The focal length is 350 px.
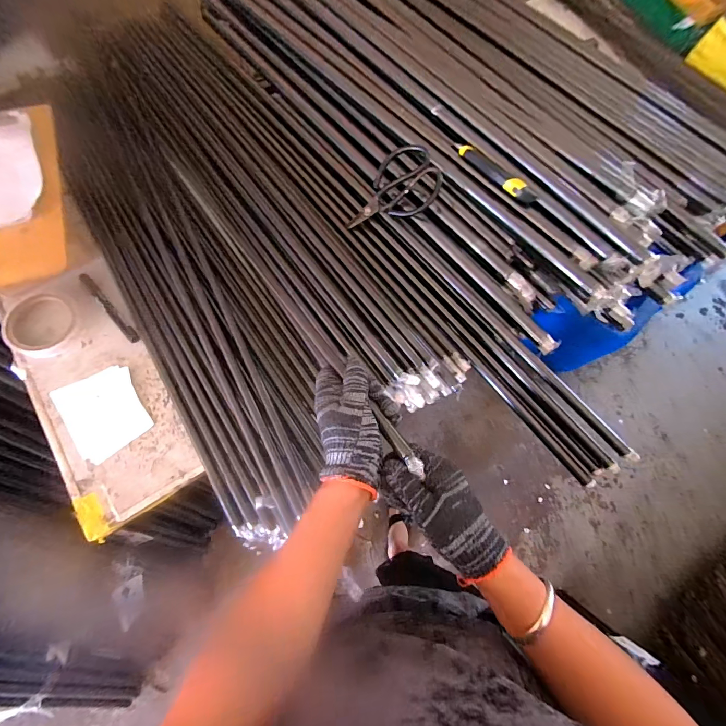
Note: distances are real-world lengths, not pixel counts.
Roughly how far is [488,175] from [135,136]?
0.596 metres

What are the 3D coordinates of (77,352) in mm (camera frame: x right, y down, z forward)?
(-405, -14, 493)

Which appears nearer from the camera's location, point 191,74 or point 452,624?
point 452,624

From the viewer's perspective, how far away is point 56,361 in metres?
0.482

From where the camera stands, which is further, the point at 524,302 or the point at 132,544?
the point at 132,544

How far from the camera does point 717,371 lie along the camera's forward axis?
4.765 feet

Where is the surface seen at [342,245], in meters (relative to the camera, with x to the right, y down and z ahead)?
(-0.032, -0.189, 0.557)

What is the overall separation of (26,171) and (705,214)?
3.404 ft

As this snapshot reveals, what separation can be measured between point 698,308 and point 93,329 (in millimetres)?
2160

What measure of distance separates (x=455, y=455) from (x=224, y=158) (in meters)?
1.198

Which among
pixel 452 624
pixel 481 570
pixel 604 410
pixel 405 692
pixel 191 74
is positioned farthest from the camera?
pixel 604 410

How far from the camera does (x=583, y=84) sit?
2.194 ft

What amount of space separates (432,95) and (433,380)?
48.4cm

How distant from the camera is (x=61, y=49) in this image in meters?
0.699

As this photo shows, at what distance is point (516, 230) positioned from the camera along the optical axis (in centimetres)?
54.4

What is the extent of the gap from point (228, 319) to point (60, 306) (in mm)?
250

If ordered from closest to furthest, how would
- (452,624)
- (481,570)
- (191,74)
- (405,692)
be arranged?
(405,692) < (481,570) < (452,624) < (191,74)

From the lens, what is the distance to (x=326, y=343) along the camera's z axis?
0.506 meters

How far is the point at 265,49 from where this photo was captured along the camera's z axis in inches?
25.64

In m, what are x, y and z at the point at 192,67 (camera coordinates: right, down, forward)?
(-0.319, -0.554, 0.649)

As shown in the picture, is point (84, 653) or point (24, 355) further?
point (84, 653)

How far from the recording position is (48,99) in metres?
0.626

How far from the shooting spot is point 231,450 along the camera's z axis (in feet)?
1.505
